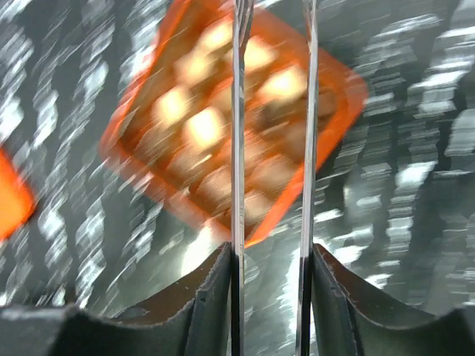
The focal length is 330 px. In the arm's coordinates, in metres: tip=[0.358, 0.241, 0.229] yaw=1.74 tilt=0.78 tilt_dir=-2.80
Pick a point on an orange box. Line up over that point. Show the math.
Orange box: at (187, 19)
Where the gripper would land: (307, 204)
Offset right in the picture: about -0.109 m
Offset up in the picture: about 0.181 m
Picture right, in the arm's axes = (cos(yaw), sin(yaw)) = (cos(1.74), sin(1.74)) = (-0.168, 0.986)
Picture up, in the arm's axes = (-sin(yaw), cos(yaw)) = (-0.986, -0.168)
Move = offset right * picture right + offset up * picture up = -0.109 * (-0.168, 0.986) + 0.181 * (-0.986, -0.168) = (-0.160, -0.138) m
Goal = tip + move = (0.358, 0.241) + (-0.160, -0.138) = (0.198, 0.103) m
Length of the move = sqrt((-0.160)^2 + (-0.138)^2) = 0.211 m
Lined up to begin with (within 0.02 m)? 0.211 >= 0.02, so no
